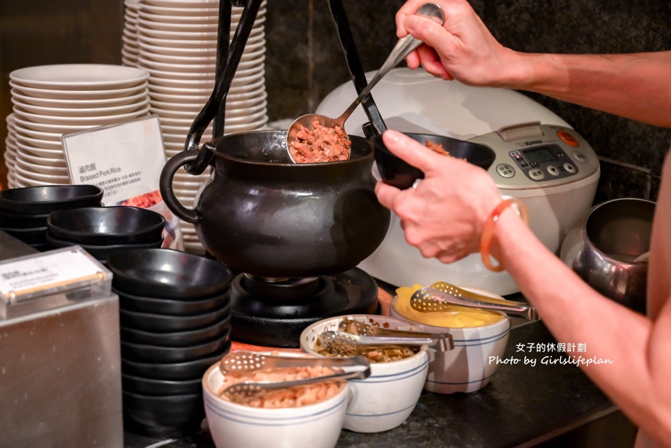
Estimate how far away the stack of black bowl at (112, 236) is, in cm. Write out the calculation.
Edge pixels: (46, 234), (162, 234)
Physical size ~ 17.9 cm
Size in the image = 162 - 46 = 116 px
Focal length ~ 700 px
Distance = focal length * physical size / size in the image = 700 * 17.9 / 116 = 108.0 cm
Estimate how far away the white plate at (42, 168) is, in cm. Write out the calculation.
Edge pixels: (17, 164), (68, 172)
Physical size ~ 10.4 cm
Size in the image = sqrt((68 - 17)**2 + (172 - 164)**2) = 52 px
Distance = focal length * physical size / size in the image = 700 * 10.4 / 52 = 140.0 cm
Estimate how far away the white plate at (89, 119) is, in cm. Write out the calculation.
Edge pixels: (15, 114), (149, 112)
Physical size ~ 26.5 cm
Size in the image = sqrt((149 - 15)**2 + (114 - 112)**2) = 134 px
Distance = focal length * physical size / size in the image = 700 * 26.5 / 134 = 138.4 cm
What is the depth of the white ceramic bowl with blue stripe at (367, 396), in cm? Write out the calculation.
Edge pixels: (301, 349), (427, 350)
Physical size ~ 16.9 cm
Size in the image = sqrt((427 - 301)**2 + (350 - 349)**2) = 126 px
Distance = focal length * physical size / size in the image = 700 * 16.9 / 126 = 93.9 cm
